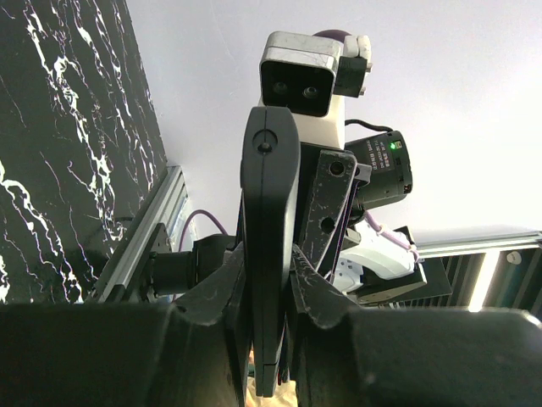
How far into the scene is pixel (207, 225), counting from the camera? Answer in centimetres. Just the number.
81.5

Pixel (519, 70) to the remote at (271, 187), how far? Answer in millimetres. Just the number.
824

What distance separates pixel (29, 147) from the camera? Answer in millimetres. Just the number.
275

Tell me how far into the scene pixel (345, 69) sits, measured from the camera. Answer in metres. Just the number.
0.179

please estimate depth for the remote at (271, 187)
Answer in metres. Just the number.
0.073

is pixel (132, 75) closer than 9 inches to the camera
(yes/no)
No

